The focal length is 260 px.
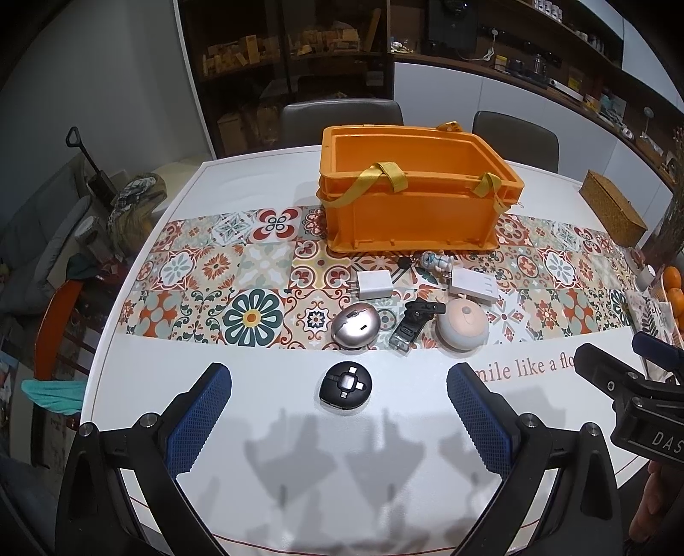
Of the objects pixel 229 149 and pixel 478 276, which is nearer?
pixel 478 276

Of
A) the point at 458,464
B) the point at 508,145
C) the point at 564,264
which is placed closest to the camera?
the point at 458,464

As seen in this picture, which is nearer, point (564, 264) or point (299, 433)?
point (299, 433)

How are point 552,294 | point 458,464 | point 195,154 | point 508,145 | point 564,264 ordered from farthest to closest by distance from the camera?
point 195,154 → point 508,145 → point 564,264 → point 552,294 → point 458,464

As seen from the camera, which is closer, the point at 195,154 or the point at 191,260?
the point at 191,260

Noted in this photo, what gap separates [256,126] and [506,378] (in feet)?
4.572

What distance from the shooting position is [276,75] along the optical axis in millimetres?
1355

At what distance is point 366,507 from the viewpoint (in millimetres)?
213

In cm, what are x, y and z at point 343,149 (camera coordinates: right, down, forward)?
(0.9, -25.6, 42.7)

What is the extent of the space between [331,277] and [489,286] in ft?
0.785

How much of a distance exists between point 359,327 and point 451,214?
0.215 m

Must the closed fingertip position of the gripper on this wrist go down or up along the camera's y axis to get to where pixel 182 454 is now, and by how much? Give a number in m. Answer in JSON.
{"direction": "down", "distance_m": 0.018}

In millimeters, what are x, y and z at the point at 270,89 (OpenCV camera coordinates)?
(-467, -1383, 1368)

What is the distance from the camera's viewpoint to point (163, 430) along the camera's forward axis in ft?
0.200

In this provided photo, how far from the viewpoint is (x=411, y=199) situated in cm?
32.6

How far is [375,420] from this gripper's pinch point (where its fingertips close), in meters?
0.187

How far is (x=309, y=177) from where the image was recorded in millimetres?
565

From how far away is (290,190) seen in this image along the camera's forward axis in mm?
537

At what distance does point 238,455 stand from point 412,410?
21.4 cm

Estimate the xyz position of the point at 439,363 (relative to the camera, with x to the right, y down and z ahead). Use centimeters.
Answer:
(12.7, 9.2, 30.6)

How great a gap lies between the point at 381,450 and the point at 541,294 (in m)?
0.358

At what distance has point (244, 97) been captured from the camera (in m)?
1.072

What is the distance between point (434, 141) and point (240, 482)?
604 millimetres

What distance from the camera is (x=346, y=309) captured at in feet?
1.079

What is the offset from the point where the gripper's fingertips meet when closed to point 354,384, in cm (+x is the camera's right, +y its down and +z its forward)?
(1.7, 6.6, 14.1)

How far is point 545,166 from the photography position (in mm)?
629

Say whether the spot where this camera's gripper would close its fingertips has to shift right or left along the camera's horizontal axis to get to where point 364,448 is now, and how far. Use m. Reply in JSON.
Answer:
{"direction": "right", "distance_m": 0.028}
